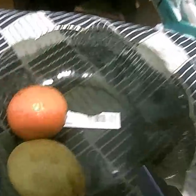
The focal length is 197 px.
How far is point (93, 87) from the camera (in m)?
0.261
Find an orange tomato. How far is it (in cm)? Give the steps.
Pixel: (37, 111)
Opposite edges: (5, 115), (67, 108)
Size in pixels = sqrt((67 - 5)**2 + (115 - 108)**2) = 62 px
Real size ~ 5.9 cm
Distance from the camera = focal length * real size / size in pixels = 197 * 5.9 / 62 = 18.7 cm
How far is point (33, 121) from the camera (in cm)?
17.4
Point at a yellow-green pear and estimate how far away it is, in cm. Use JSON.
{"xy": [45, 174], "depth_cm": 15.1}
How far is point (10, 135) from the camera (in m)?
0.221
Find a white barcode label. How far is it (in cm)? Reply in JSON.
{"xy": [93, 120], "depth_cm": 23.8}
